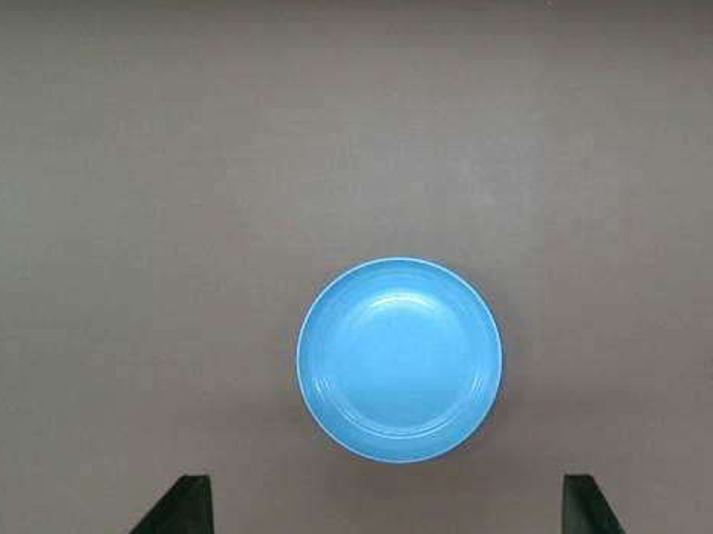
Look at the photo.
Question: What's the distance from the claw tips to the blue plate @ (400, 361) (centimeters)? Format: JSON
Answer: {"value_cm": 42.4}

